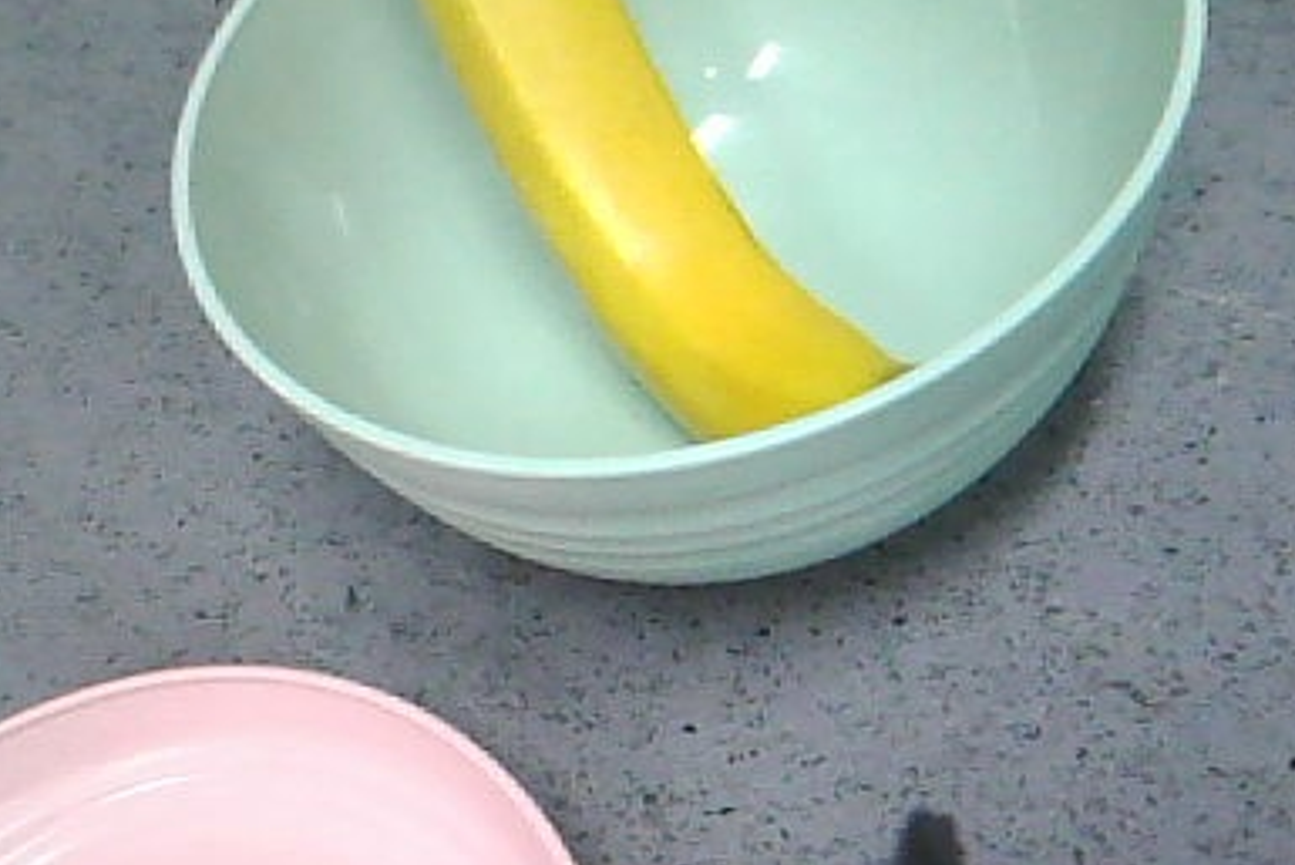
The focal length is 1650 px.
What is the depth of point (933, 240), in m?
0.380
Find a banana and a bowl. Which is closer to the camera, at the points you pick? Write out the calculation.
Banana: pixel (714, 324), depth ~ 34.2 cm
Bowl: pixel (940, 99), depth ~ 38.0 cm
Compare the depths: 34.2 < 38.0
Closer to the camera: banana
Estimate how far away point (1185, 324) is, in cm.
37.2
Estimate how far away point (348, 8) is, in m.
0.361
